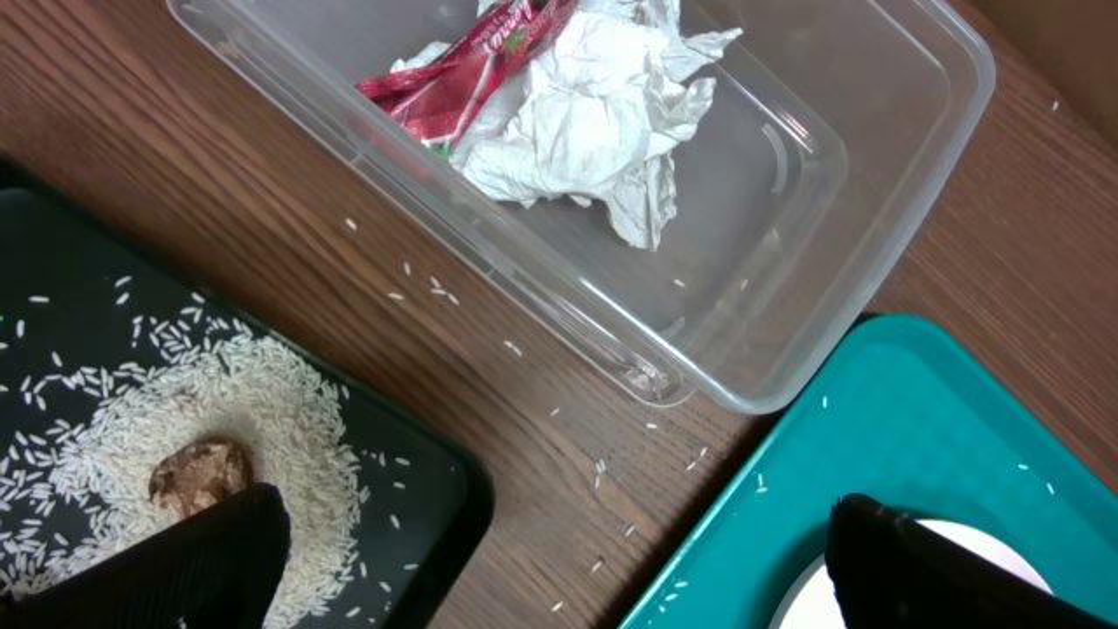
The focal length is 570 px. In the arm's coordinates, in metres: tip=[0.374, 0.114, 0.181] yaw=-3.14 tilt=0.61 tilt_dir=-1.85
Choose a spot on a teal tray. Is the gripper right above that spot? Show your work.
Teal tray: pixel (907, 402)
Where the gripper would land: (482, 432)
Offset right in the picture ≈ 0.236 m
Offset up in the picture ≈ 0.016 m
Picture right, in the arm's axes = (cos(yaw), sin(yaw)) = (cos(-3.14), sin(-3.14)) = (-1.000, -0.002)
Picture up, in the arm's axes = (-sin(yaw), cos(yaw)) = (0.002, -1.000)
Move = offset right · picture right + offset up · picture up = 0.236 · (-1.000, -0.002) + 0.016 · (0.002, -1.000) = (-0.236, -0.016) m
Target = tip + move = (0.374, 0.114) + (-0.236, -0.016) = (0.138, 0.098) m
Distance to move = √((-0.236)² + (-0.016)²) = 0.237 m
Lined up (within 0.02 m)? 0.237 ≥ 0.02, so no
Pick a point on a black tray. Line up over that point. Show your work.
Black tray: pixel (72, 297)
Where the gripper would land: (482, 432)
Offset right in the picture ≈ -0.182 m
Offset up in the picture ≈ 0.057 m
Picture right, in the arm's axes = (cos(yaw), sin(yaw)) = (cos(-3.14), sin(-3.14)) = (-1.000, -0.002)
Picture up, in the arm's axes = (-sin(yaw), cos(yaw)) = (0.002, -1.000)
Move = offset right · picture right + offset up · picture up = -0.182 · (-1.000, -0.002) + 0.057 · (0.002, -1.000) = (0.182, -0.057) m
Target = tip + move = (0.374, 0.114) + (0.182, -0.057) = (0.556, 0.057) m
Distance to move = √(0.182² + (-0.057)²) = 0.191 m
Already lined up (within 0.02 m)? 0.191 ≥ 0.02, so no
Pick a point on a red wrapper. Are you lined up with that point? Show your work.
Red wrapper: pixel (463, 70)
Where the gripper would land: (482, 432)
Offset right in the picture ≈ -0.016 m
Offset up in the picture ≈ 0.154 m
Picture right, in the arm's axes = (cos(yaw), sin(yaw)) = (cos(-3.14), sin(-3.14)) = (-1.000, -0.002)
Picture up, in the arm's axes = (-sin(yaw), cos(yaw)) = (0.002, -1.000)
Move = offset right · picture right + offset up · picture up = -0.016 · (-1.000, -0.002) + 0.154 · (0.002, -1.000) = (0.016, -0.154) m
Target = tip + move = (0.374, 0.114) + (0.016, -0.154) = (0.390, -0.040) m
Distance to move = √(0.016² + (-0.154)²) = 0.155 m
Lined up (within 0.02 m)? 0.155 ≥ 0.02, so no
